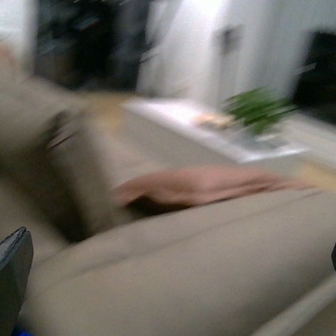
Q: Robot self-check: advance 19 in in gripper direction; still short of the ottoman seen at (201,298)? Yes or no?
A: no
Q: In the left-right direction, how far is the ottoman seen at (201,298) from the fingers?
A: right by 2.4 in
